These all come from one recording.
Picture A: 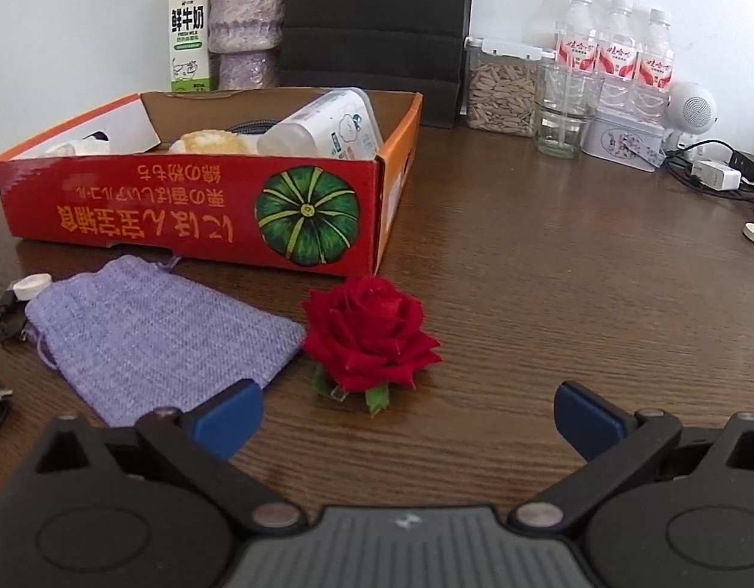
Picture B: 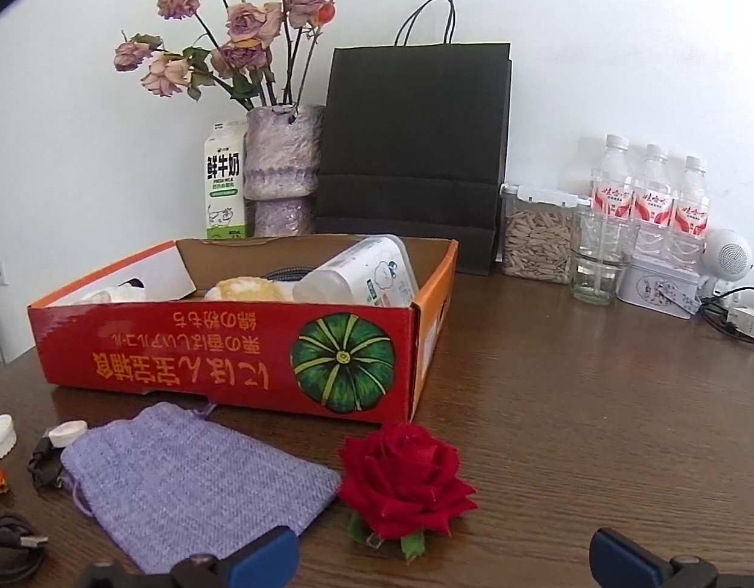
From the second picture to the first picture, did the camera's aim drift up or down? down
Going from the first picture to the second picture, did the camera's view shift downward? no
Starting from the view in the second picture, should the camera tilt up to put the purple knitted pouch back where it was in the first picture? no
